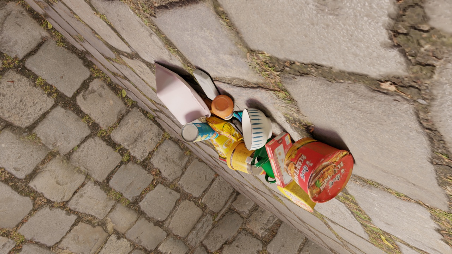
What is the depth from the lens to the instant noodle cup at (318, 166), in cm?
77.2
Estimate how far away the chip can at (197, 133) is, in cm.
121.8
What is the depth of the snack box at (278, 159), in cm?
92.7
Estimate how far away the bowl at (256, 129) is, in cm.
89.5
